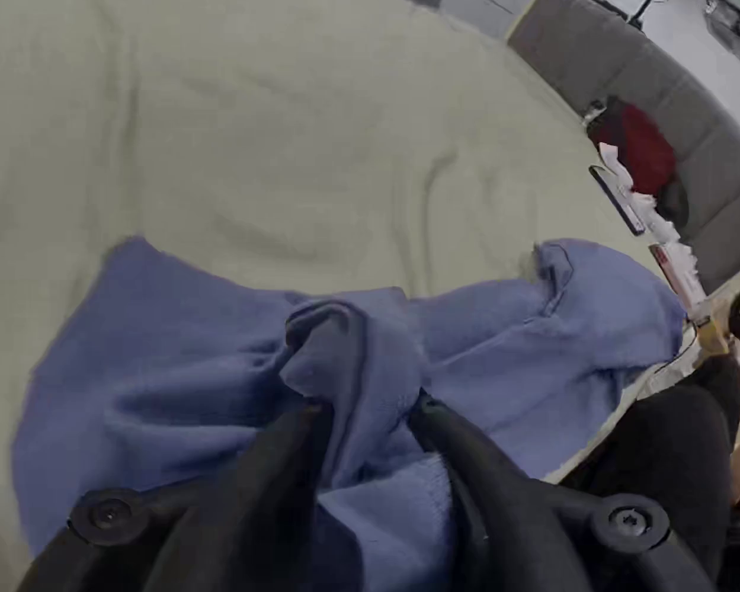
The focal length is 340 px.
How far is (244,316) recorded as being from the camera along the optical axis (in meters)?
0.133

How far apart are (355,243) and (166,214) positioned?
0.340ft

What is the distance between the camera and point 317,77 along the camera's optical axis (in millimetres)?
262

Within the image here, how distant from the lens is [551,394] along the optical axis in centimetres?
15.5

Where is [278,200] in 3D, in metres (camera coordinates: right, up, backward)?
(-0.052, 0.053, -0.179)

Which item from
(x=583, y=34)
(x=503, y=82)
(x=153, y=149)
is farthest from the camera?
(x=583, y=34)

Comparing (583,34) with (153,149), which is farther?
(583,34)

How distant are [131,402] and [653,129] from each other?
979 mm

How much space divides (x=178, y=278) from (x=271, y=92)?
0.180 meters

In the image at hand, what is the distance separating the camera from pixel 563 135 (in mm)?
521

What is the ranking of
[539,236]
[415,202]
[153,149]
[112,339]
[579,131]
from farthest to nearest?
[579,131], [539,236], [415,202], [153,149], [112,339]

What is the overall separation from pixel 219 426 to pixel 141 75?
0.818ft

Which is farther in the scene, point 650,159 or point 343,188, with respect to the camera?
point 650,159

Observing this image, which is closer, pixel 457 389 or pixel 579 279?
pixel 457 389

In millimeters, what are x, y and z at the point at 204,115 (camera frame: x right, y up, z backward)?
(-113, 117, -186)

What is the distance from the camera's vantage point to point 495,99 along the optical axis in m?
0.446

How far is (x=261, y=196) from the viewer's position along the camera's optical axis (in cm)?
17.5

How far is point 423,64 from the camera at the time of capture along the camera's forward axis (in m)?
0.395

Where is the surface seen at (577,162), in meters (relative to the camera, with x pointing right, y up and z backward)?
(0.357, 0.215, -0.471)

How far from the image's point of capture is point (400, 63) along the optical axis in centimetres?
36.3

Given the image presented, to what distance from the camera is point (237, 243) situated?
6.16 inches

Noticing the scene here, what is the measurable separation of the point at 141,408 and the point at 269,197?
4.99 inches

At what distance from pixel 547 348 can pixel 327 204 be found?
14.6 centimetres
